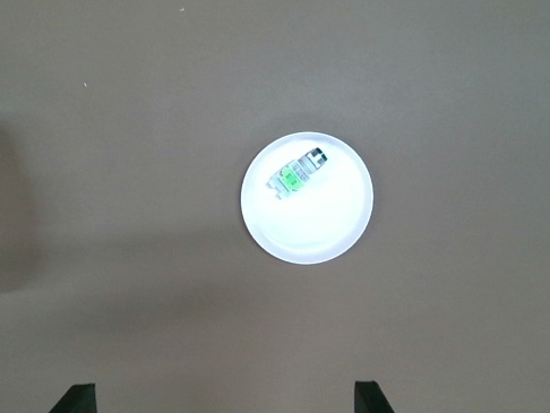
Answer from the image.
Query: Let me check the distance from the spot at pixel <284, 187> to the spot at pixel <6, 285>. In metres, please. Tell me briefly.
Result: 0.438 metres or so.
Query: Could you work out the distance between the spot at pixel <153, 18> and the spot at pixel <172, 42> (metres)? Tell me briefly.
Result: Estimated: 0.040 metres.
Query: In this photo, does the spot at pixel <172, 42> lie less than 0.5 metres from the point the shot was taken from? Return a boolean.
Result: False
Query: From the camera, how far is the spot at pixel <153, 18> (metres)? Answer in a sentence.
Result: The depth is 0.596 metres.
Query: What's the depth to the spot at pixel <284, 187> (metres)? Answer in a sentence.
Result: It's about 0.604 metres away.
